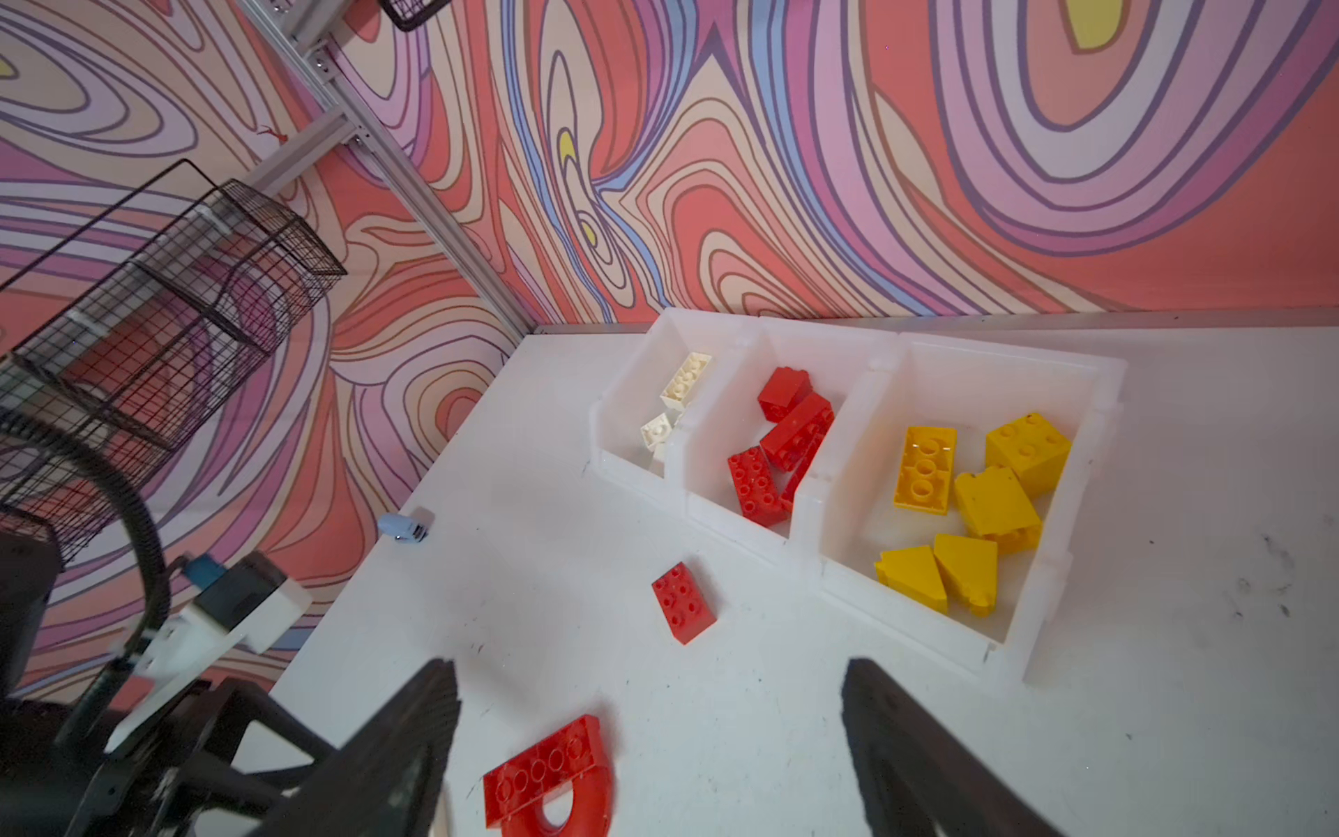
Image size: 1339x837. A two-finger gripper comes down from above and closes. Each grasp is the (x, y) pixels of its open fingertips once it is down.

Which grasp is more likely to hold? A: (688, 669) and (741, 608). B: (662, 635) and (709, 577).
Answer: B

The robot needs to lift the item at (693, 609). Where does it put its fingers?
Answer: [[659, 625], [713, 583]]

